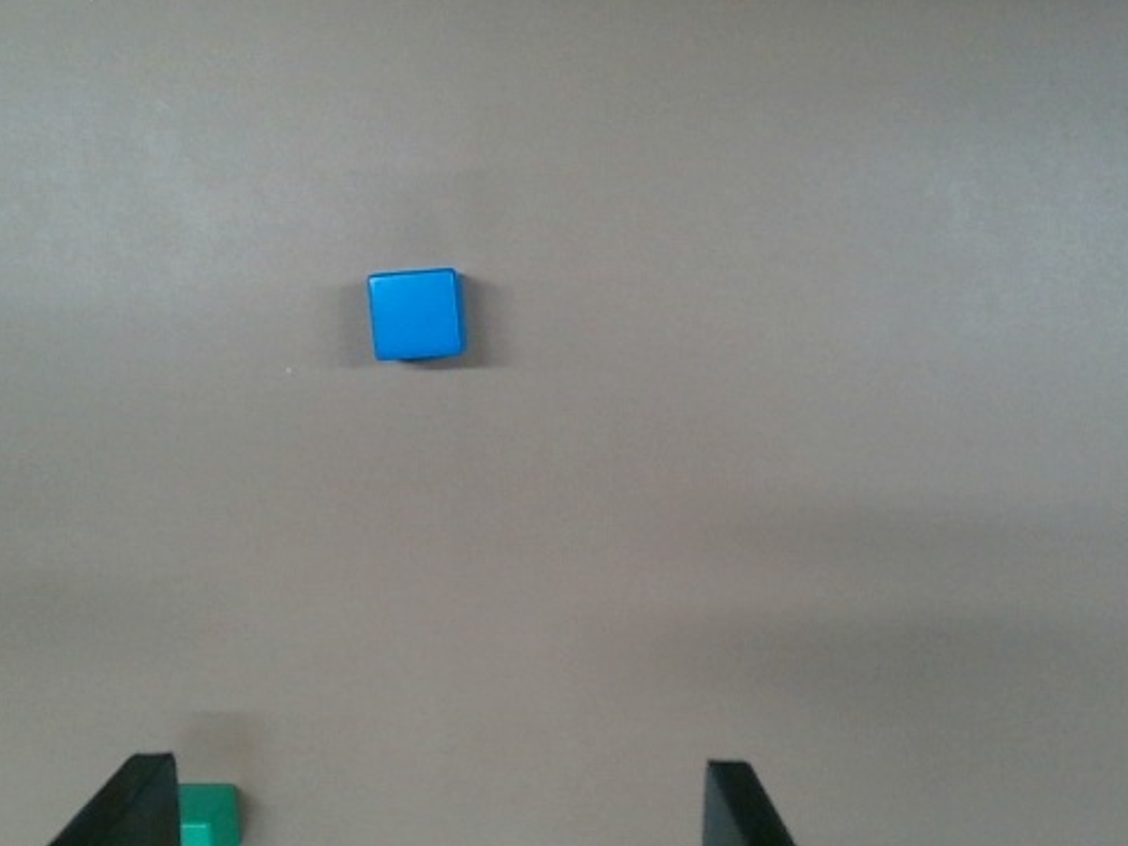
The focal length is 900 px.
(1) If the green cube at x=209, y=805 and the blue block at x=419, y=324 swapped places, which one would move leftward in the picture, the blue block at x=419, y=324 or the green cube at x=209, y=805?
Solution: the blue block
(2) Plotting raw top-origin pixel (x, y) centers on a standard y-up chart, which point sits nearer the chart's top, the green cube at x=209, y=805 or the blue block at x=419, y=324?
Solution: the green cube
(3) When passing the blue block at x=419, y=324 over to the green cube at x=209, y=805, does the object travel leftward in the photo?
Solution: yes
